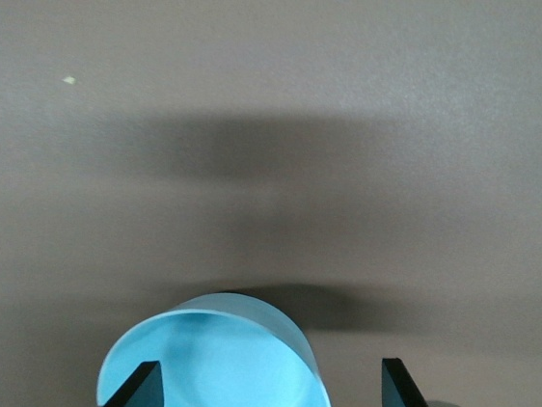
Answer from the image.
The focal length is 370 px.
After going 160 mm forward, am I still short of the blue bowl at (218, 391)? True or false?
false
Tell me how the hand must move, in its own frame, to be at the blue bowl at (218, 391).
left 39 mm, then down 48 mm, then forward 67 mm
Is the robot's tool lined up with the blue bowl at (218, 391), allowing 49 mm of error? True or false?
false
